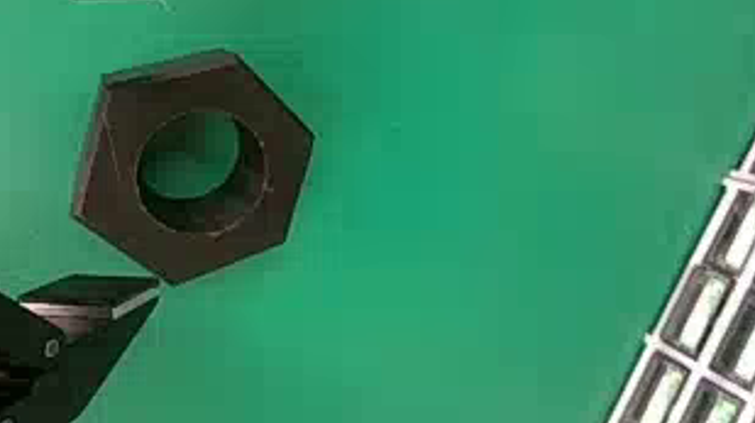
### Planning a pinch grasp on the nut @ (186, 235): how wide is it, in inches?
approximately 3.3in

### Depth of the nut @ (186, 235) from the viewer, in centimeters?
approximately 21.4cm

